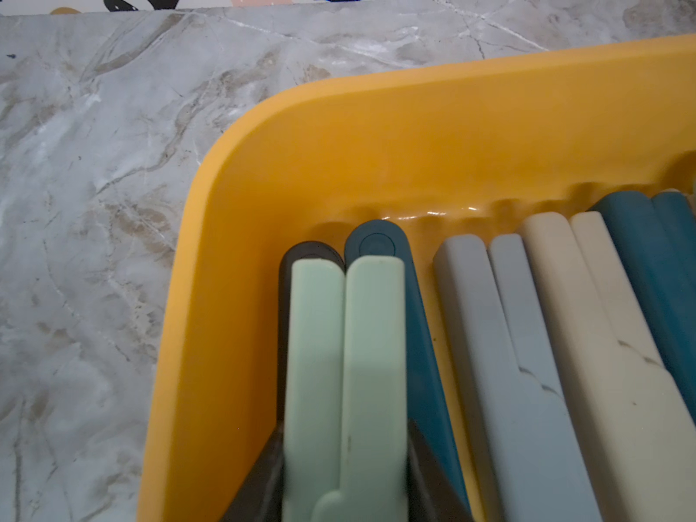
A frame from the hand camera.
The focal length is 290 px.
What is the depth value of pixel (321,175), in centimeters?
13.4 cm

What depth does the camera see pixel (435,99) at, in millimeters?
110 mm

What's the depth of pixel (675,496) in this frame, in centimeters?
9.1 cm

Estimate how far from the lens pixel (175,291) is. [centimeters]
8.8 cm

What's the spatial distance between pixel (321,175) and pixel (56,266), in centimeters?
17.0 cm

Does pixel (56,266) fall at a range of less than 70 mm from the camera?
no

